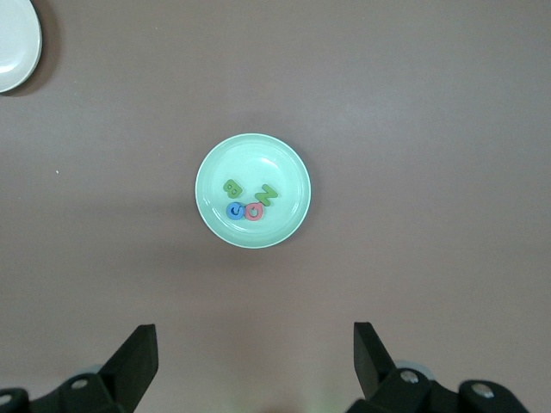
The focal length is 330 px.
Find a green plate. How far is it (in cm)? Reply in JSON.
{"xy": [253, 191], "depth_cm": 58.8}
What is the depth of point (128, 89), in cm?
57.5
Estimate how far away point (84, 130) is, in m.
0.59
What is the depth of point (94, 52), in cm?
56.8
